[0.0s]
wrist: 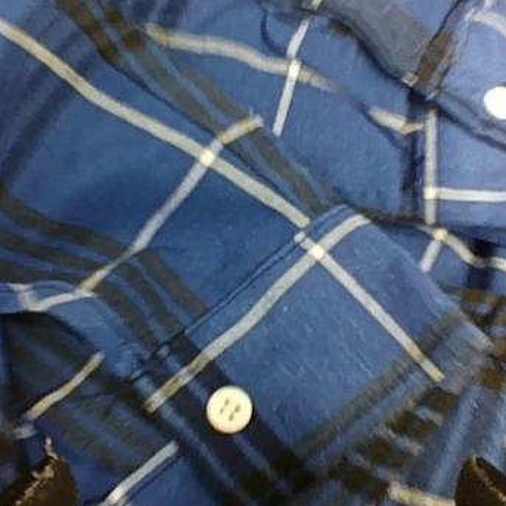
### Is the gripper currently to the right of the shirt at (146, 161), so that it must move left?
Yes

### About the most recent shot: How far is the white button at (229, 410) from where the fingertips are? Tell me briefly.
About 0.034 m.

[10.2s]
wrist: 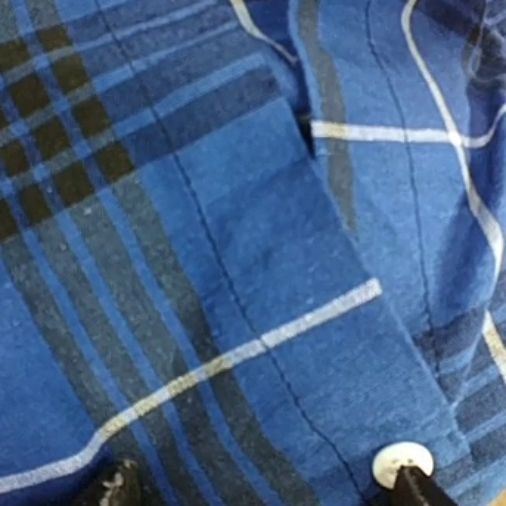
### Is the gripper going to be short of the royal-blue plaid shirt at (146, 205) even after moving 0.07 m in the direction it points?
No

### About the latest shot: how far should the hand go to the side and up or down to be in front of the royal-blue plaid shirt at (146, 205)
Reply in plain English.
0.025 m left and 0.051 m up to line up with the royal-blue plaid shirt at (146, 205).

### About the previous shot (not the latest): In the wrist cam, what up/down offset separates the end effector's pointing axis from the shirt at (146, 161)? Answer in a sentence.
Go 0.049 m up.

